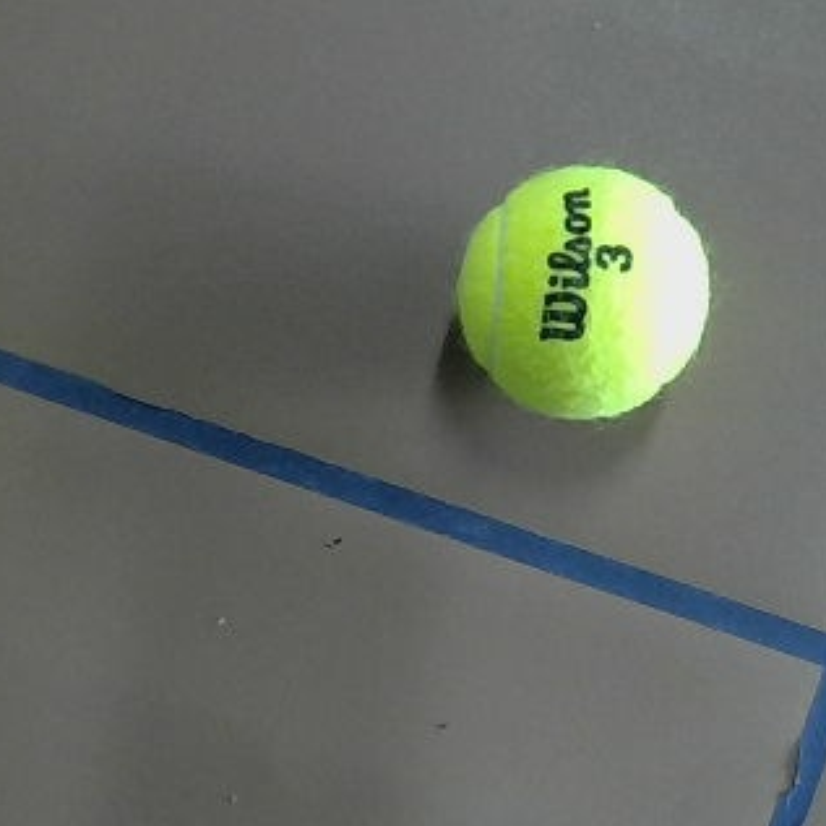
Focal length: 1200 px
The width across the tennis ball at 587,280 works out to 2.6 in.
